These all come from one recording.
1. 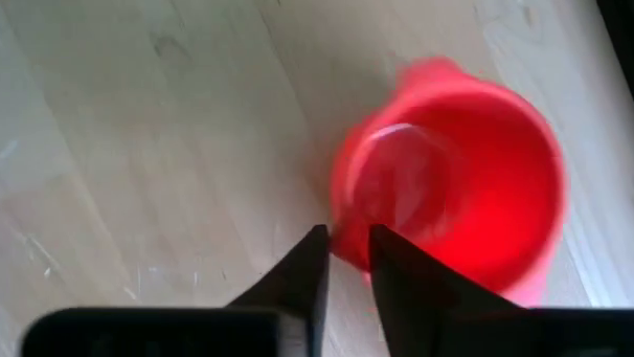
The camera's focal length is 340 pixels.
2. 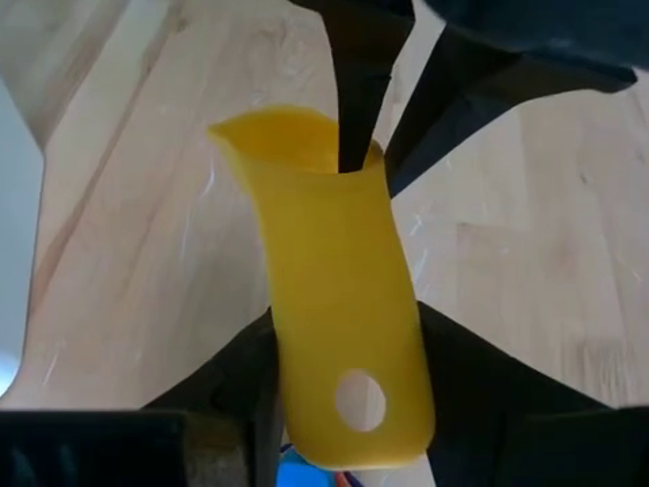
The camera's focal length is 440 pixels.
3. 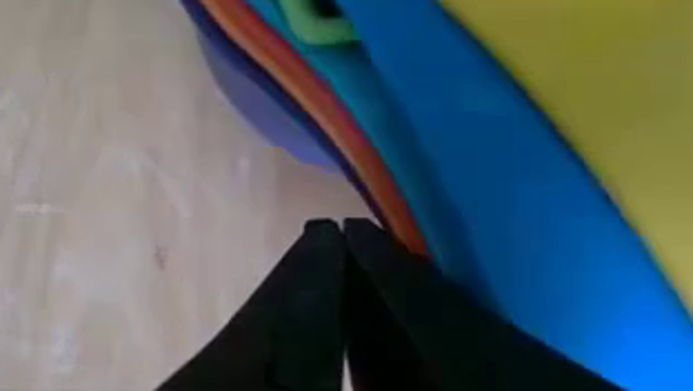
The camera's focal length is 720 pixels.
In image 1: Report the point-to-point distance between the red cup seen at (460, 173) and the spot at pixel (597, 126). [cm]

9.7

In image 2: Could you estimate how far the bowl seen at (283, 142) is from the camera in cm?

15.0

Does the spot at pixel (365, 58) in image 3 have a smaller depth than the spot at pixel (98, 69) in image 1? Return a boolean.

True

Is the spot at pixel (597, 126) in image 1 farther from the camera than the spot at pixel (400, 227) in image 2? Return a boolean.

False

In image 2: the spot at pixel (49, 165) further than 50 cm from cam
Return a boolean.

False

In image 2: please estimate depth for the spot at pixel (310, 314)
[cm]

9.5

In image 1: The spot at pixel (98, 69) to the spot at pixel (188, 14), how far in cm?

4.3

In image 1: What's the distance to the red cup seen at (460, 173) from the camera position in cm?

13.1

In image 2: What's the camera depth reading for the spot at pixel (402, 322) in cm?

9.5

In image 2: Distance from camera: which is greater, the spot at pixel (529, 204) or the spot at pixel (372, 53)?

spot at pixel (529, 204)

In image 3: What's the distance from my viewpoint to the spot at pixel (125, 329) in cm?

14.5

